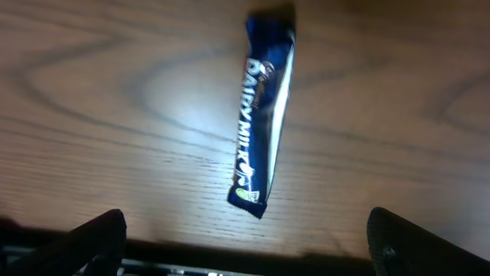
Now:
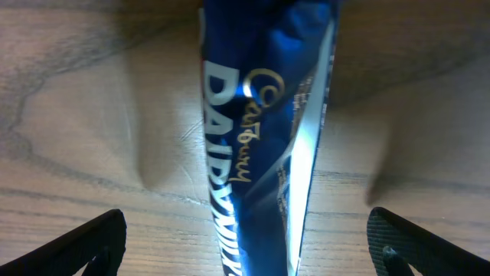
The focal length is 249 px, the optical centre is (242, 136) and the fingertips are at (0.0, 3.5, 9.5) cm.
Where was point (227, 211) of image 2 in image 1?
[247, 120]
